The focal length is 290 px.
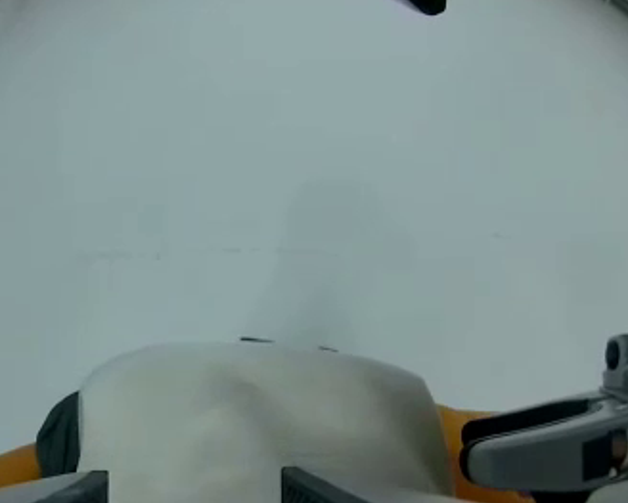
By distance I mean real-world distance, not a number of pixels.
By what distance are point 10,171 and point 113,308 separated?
517 millimetres

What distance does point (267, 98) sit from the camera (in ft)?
2.050

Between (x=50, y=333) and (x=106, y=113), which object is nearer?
(x=50, y=333)

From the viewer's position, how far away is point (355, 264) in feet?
1.767

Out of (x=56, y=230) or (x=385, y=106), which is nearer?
(x=56, y=230)

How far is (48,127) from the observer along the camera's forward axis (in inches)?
21.39

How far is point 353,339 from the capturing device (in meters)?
0.499

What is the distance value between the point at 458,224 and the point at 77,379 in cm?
80.5

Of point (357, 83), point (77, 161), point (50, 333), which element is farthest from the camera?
point (357, 83)

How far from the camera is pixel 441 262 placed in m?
0.568

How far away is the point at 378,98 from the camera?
663 millimetres

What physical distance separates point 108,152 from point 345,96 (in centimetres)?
52.3

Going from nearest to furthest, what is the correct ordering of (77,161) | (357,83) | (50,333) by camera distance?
1. (50,333)
2. (77,161)
3. (357,83)

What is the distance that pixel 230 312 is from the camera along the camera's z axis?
1.570 feet

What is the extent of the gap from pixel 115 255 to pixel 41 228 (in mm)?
220

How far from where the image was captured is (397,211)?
58.3cm

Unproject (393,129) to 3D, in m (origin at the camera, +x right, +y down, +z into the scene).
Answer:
(0.171, -0.254, 0.642)

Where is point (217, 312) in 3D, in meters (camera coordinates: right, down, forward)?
(-0.163, 0.103, 0.475)

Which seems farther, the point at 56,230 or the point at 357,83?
the point at 357,83

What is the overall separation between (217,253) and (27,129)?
0.664 meters

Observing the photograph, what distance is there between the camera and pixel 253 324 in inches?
18.87

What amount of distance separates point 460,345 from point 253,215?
17.44 inches

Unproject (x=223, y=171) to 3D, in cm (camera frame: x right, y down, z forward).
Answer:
(-16.6, -16.2, 55.8)
